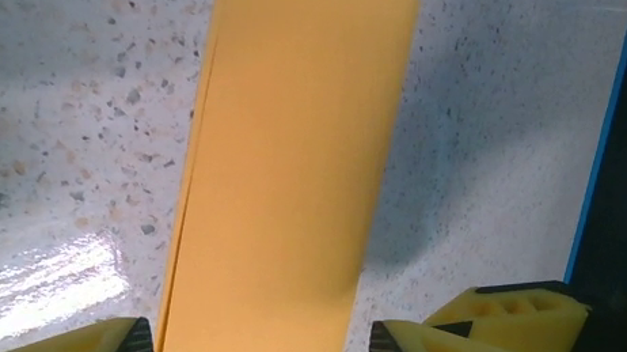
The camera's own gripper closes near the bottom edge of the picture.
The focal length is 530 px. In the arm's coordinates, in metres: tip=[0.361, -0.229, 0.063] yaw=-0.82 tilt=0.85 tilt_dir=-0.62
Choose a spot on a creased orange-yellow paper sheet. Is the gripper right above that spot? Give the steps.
Creased orange-yellow paper sheet: at (311, 29)
Spot straight below the gripper: (99, 246)
Error right in the picture ≈ 0.078 m
Error up in the picture ≈ 0.045 m
Picture right, in the arm's axes = (cos(yaw), sin(yaw)) = (cos(-0.82), sin(-0.82)) = (0.682, -0.731)
Picture up, in the arm's axes = (-sin(yaw), cos(yaw)) = (0.731, 0.682)
Move = error right × picture right + error up × picture up = 0.078 × (0.682, -0.731) + 0.045 × (0.731, 0.682) = (0.086, -0.026) m
Goal = tip + move = (0.361, -0.229) + (0.086, -0.026) = (0.447, -0.255) m
Distance to move = √(0.086² + (-0.026)²) = 0.090 m
Lined up (within 0.02 m)? 0.090 ≥ 0.02, so no
